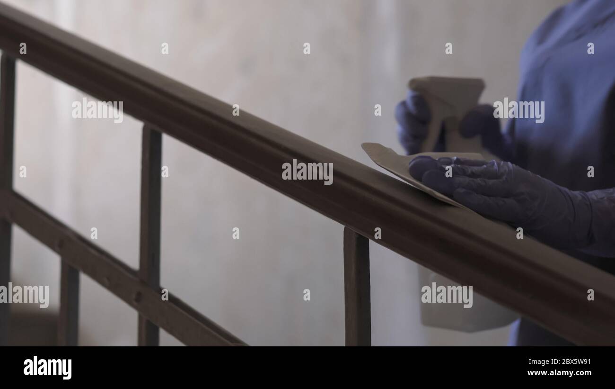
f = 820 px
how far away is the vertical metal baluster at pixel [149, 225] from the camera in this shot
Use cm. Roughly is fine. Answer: 102 cm or so.
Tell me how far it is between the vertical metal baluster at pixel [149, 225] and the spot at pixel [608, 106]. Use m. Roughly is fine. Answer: Around 0.83 m, point to point.
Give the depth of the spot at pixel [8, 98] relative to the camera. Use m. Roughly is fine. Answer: The depth is 1.10 m.
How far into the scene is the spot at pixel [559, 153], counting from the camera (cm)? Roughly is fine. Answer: That's 148 cm.
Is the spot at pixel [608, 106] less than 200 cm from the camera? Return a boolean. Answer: True
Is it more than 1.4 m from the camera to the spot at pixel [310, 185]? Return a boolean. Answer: False
